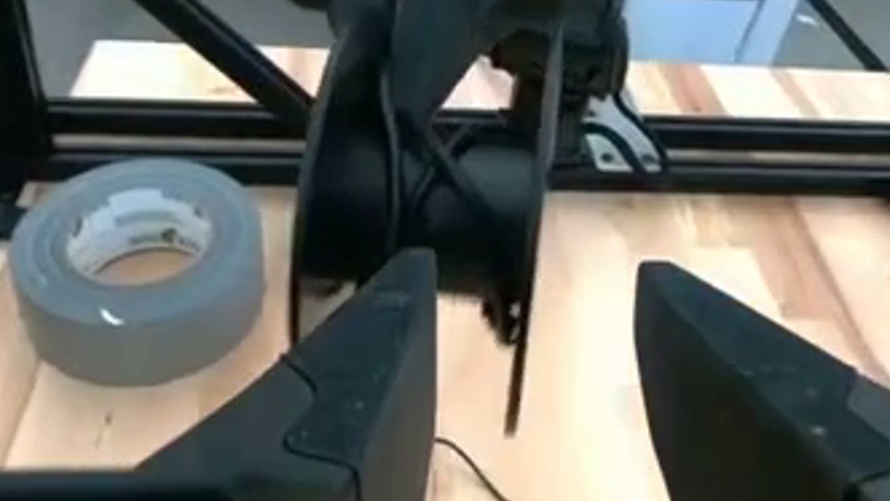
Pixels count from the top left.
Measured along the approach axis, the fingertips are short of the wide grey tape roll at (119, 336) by 11.1in.
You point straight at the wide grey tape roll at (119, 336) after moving 7.3in to the left and 7.5in down.
